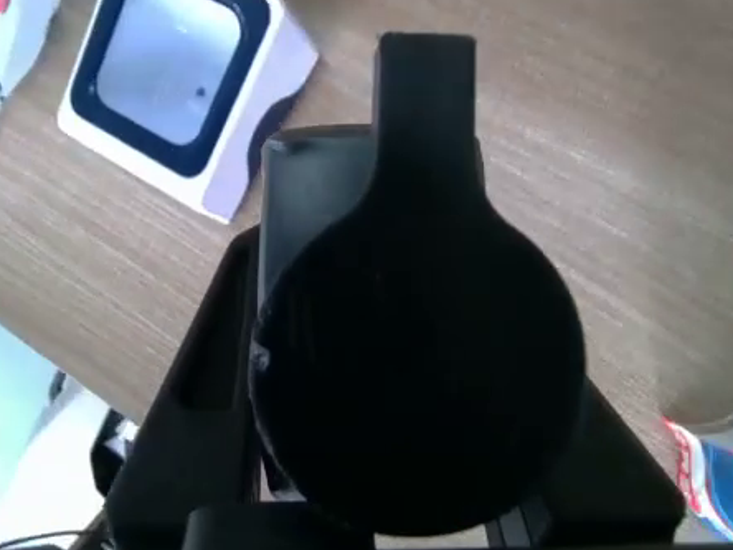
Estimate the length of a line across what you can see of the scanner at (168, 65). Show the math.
True size ≈ 10.2 cm
Edge pixels: (91, 23), (278, 125)
Size in the image = √((278 - 91)² + (125 - 23)²) = 213 px
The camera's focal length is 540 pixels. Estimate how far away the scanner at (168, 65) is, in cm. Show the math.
Distance from the camera = focal length × true size / size in the image = 540 × 10.2 / 213 = 25.9 cm
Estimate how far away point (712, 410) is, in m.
0.254
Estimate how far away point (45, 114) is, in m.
0.340
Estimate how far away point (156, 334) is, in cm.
32.2
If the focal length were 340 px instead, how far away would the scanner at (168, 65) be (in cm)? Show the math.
Distance from the camera = focal length × true size / size in the image = 340 × 10.2 / 213 = 16.3 cm
